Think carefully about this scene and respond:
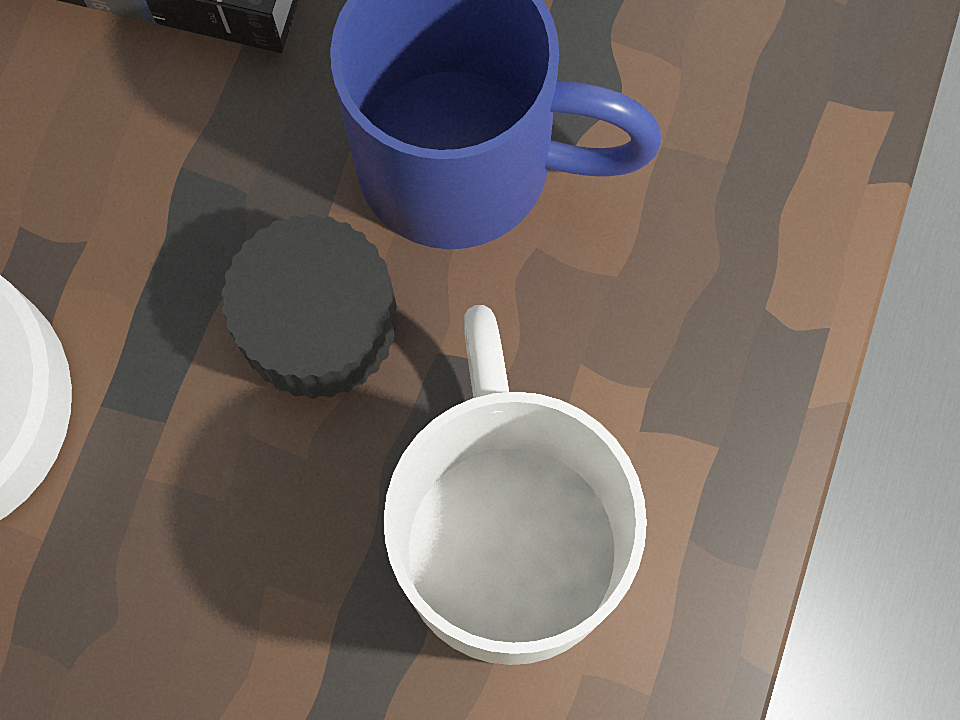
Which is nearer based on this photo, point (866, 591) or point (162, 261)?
point (162, 261)

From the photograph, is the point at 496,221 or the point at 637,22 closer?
the point at 496,221

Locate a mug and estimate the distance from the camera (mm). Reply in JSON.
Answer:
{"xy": [513, 517], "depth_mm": 495}

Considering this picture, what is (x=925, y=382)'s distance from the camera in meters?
1.40

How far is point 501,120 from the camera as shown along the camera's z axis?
0.53m

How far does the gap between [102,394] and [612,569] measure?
0.19 meters

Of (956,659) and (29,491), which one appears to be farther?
(956,659)

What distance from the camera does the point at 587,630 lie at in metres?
0.41

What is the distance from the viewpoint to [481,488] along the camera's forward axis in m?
0.50

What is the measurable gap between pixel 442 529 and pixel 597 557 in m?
0.05

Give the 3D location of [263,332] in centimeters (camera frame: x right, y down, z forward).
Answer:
(-7.2, -0.9, 48.3)

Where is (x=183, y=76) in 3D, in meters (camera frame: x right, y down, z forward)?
(-0.110, -0.105, 0.540)

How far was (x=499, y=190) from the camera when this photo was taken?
478 millimetres

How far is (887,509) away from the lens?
1367 millimetres

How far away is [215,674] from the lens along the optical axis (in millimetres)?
487

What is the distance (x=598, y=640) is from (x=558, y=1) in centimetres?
23.6

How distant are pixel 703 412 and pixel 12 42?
0.29m

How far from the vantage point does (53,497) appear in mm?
502
